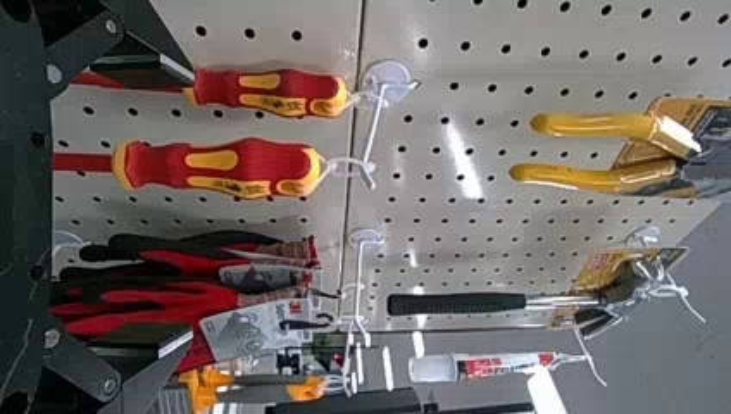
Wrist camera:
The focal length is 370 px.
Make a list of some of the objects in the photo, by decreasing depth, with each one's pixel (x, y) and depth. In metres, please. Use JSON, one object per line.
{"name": "white glue tube", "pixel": [442, 368], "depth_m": 0.477}
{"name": "orange handled tool", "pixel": [207, 387], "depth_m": 0.418}
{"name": "white pegboard hook", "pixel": [62, 238], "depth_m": 0.344}
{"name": "white pegboard hook", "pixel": [385, 83], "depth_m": 0.259}
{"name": "red and yellow screwdriver", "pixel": [281, 92], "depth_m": 0.228}
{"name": "orange handled tool", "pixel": [245, 168], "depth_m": 0.182}

